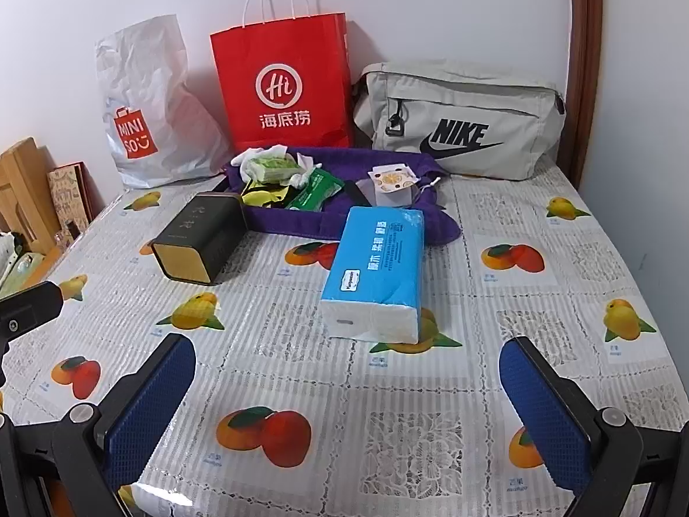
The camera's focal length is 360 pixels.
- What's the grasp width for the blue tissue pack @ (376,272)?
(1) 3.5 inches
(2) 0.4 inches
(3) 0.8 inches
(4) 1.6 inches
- 1
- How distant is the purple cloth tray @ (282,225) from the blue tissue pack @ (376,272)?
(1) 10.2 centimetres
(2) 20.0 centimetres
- 2
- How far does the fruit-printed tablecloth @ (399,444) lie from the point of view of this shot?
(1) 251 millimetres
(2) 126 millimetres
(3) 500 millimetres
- 1
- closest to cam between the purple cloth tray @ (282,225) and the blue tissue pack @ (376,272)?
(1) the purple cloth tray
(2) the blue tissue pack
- 2
